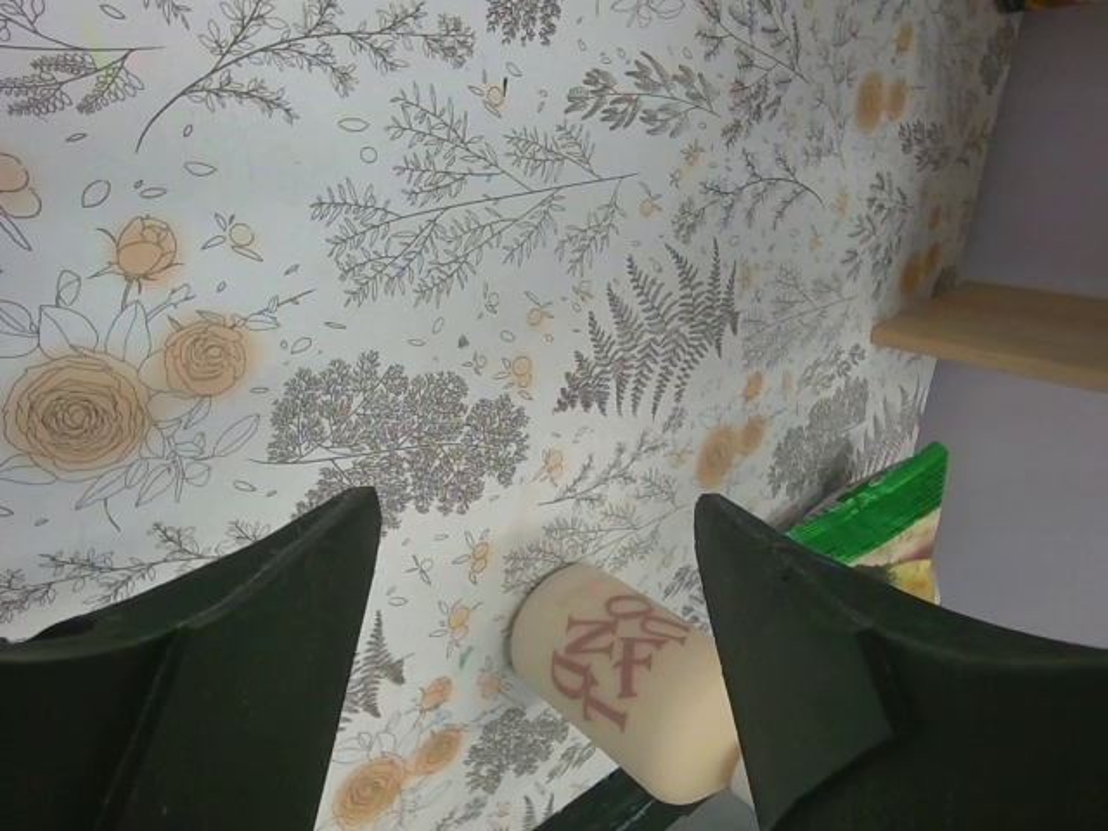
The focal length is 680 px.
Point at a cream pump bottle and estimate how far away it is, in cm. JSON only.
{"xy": [632, 674], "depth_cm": 31.7}
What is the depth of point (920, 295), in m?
0.610
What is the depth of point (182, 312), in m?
0.223
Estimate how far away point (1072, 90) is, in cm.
57.9
